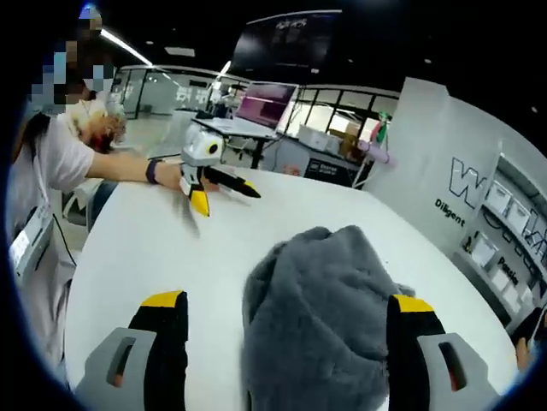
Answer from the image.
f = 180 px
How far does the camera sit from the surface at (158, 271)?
Approximately 185 mm.

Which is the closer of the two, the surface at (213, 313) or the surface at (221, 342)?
The surface at (221, 342).

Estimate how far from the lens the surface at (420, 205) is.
Approximately 2005 mm.

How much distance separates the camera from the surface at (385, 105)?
Approximately 2831 mm.

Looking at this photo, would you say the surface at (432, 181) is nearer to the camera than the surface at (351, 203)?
No.

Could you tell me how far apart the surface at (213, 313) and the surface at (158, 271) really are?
Approximately 92 mm.

